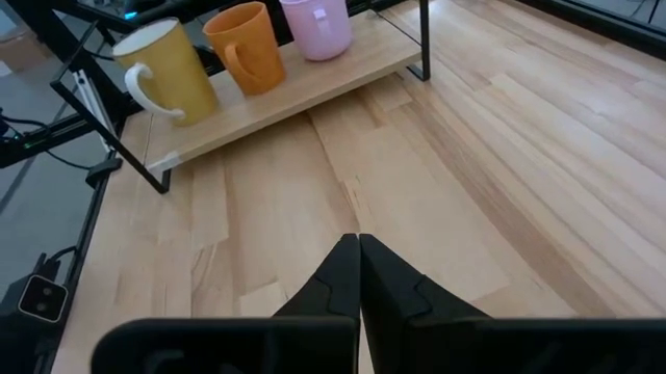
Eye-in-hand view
Question: Depth-wise, point [251, 107] or point [410, 236]: which comes first?
Answer: Point [410, 236].

Question: What's the distance to point [67, 19] from the camera position?
Answer: ~55.8 cm.

Question: How far would I have to move to get from point [366, 301] to point [410, 236] in a straight line?
Answer: ~24.0 cm.

Question: What's the depth to point [366, 301]?
Answer: ~8.9 cm.

Question: Estimate the distance between the camera and point [66, 345].
Answer: ~34.6 cm.

